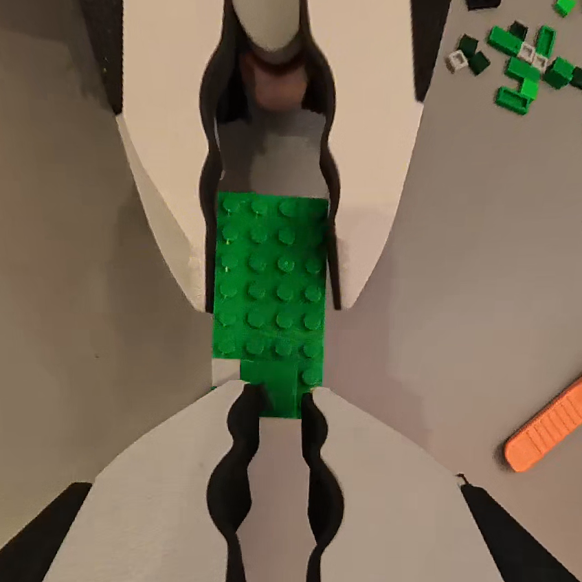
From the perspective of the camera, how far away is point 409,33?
16.3 cm

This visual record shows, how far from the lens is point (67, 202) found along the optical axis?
0.235m

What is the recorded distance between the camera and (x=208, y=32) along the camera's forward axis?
165 millimetres

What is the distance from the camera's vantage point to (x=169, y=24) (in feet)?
0.542

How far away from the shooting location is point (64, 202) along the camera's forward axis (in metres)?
0.235
